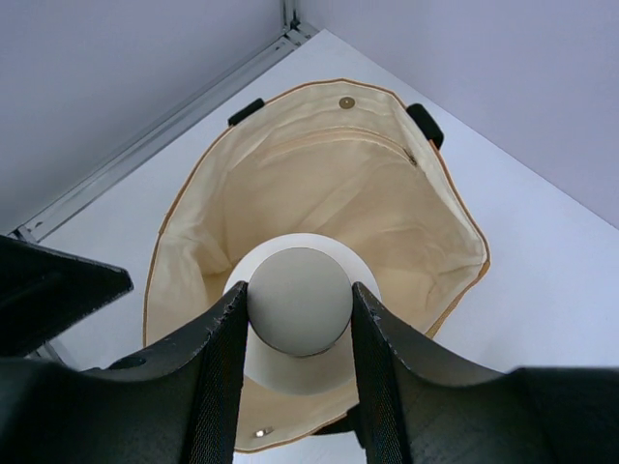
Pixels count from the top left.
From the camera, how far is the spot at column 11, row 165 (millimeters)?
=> The spot at column 11, row 165 sits about 577 mm away.
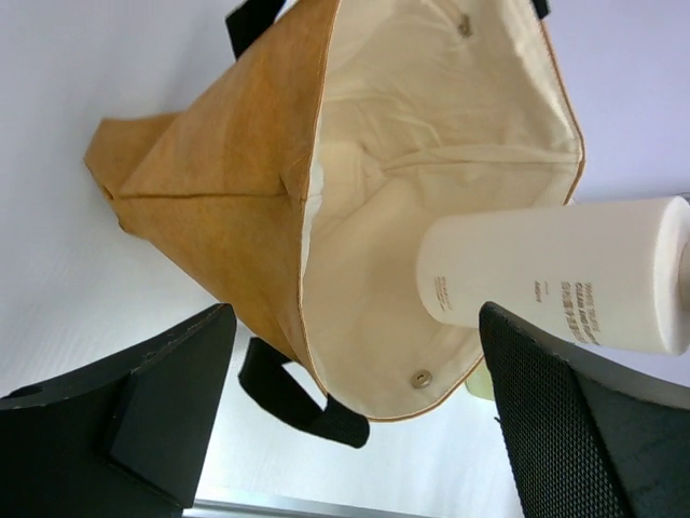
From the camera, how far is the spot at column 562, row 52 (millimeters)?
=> The spot at column 562, row 52 sits about 636 mm away.
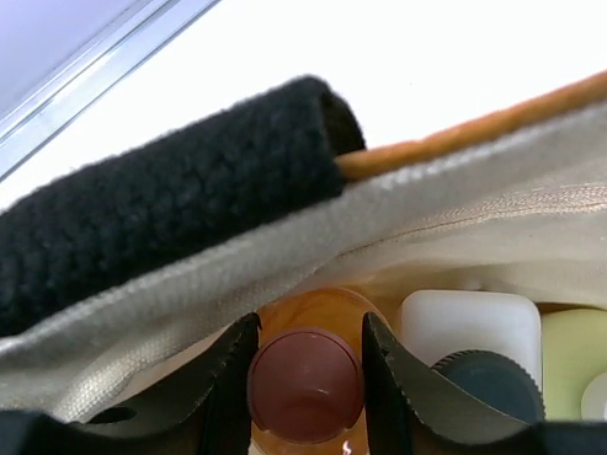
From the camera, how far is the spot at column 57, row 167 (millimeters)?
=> The spot at column 57, row 167 sits about 381 mm away.
